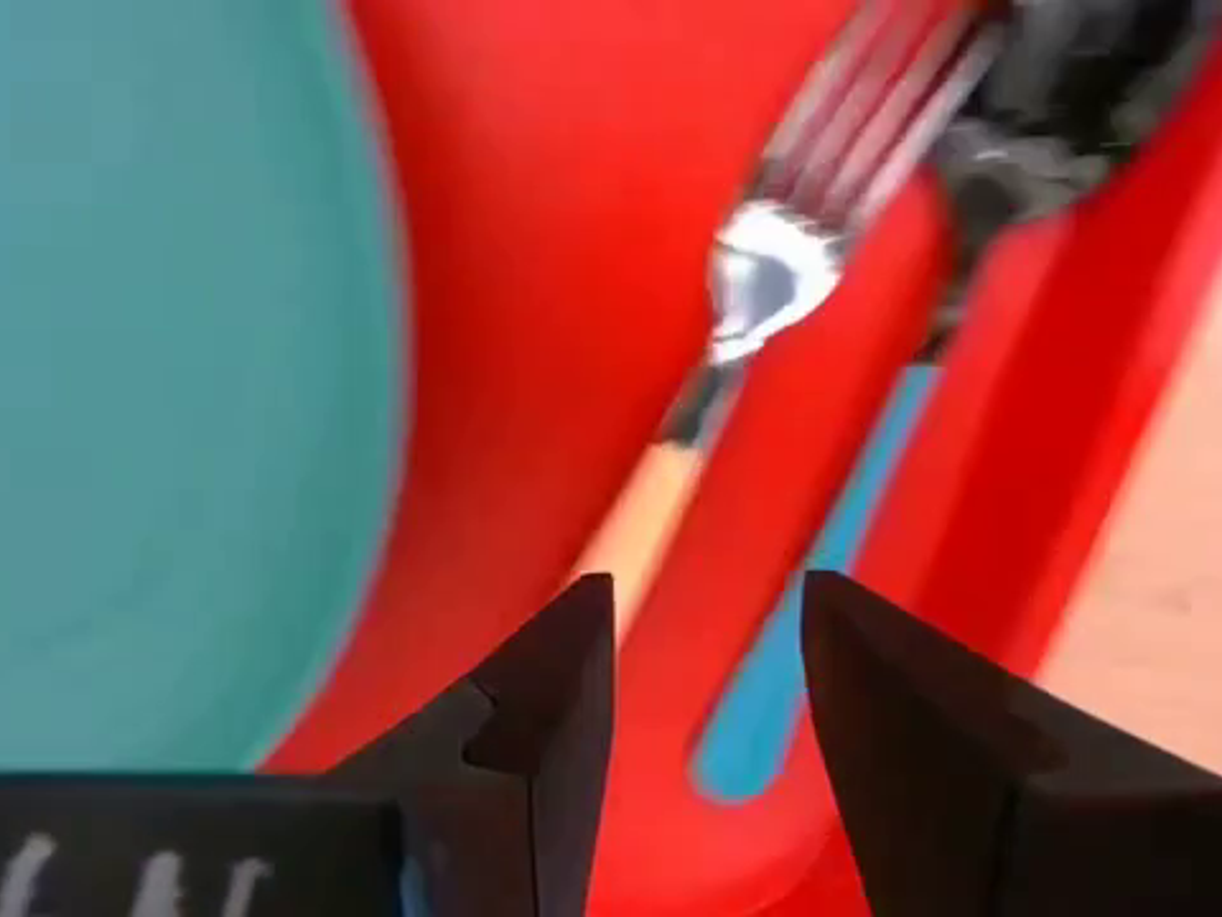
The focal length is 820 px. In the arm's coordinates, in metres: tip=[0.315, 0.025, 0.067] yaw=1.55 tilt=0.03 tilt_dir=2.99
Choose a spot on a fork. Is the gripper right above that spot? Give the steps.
Fork: at (686, 459)
Spot straight below the gripper: (676, 460)
Error right in the image: about 0.002 m
Error up in the image: about 0.000 m
Image right, in the arm's axes = (cos(yaw), sin(yaw)) = (cos(1.55), sin(1.55)) = (0.021, 1.000)
Image up, in the arm's axes = (-sin(yaw), cos(yaw)) = (-1.000, 0.021)
Move = error right * image right + error up * image up = 0.002 * (0.021, 1.000) + 0.000 * (-1.000, 0.021) = (0.000, 0.002) m
Target = tip + move = (0.315, 0.025) + (0.000, 0.002) = (0.315, 0.027) m
Length of the move = sqrt(0.000^2 + 0.002^2) = 0.002 m
Lined up (within 0.02 m)? 0.002 < 0.02, so yes
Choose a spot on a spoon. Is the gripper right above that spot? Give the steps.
Spoon: at (759, 709)
Spot straight below the gripper: (676, 460)
Error right in the image: about 0.021 m
Error up in the image: about -0.064 m
Image right, in the arm's axes = (cos(yaw), sin(yaw)) = (cos(1.55), sin(1.55)) = (0.021, 1.000)
Image up, in the arm's axes = (-sin(yaw), cos(yaw)) = (-1.000, 0.021)
Move = error right * image right + error up * image up = 0.021 * (0.021, 1.000) + (-0.064) * (-1.000, 0.021) = (0.064, 0.020) m
Target = tip + move = (0.315, 0.025) + (0.064, 0.020) = (0.379, 0.045) m
Length of the move = sqrt(0.064^2 + 0.020^2) = 0.067 m
Lined up (within 0.02 m)? 0.067 >= 0.02, so no
